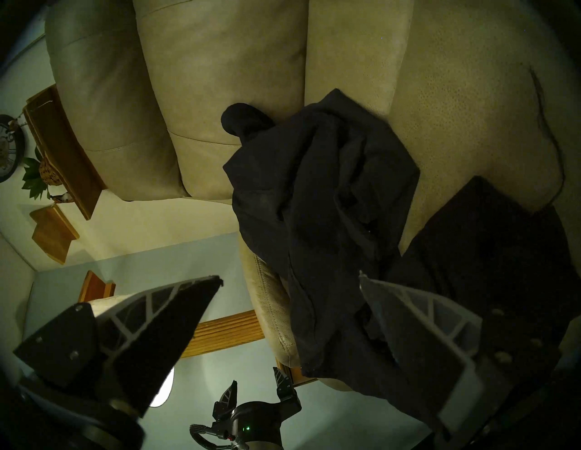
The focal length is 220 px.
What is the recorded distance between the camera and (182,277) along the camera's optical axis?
1417mm

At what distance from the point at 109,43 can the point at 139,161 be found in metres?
0.302

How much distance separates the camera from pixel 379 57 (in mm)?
181

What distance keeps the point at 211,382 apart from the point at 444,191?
1.285 metres

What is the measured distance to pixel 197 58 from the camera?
0.365 metres

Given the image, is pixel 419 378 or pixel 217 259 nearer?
pixel 419 378

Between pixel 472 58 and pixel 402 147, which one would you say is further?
pixel 402 147

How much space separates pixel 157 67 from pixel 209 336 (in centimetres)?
85.6

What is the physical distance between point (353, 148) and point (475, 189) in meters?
0.128

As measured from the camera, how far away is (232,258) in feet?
4.987

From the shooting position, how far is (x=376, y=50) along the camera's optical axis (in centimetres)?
18.1

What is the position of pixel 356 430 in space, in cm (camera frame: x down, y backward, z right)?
(97.5, -84.2, 31.9)

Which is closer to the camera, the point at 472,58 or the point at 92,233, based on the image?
the point at 472,58

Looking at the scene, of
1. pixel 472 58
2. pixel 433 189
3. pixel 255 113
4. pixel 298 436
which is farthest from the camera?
pixel 298 436

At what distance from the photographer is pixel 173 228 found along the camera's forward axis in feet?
4.882

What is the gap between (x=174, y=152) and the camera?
2.013 ft

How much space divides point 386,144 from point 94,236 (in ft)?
5.930

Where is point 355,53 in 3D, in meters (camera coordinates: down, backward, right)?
(-0.172, -0.207, 0.071)

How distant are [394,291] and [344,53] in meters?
0.257

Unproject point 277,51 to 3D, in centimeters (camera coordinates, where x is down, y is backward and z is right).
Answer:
(-30.6, -36.8, -1.8)

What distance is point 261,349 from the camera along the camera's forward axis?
110.9 centimetres

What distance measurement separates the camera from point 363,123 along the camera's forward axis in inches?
8.63

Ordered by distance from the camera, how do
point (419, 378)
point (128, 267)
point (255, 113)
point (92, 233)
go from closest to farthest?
point (419, 378)
point (255, 113)
point (92, 233)
point (128, 267)
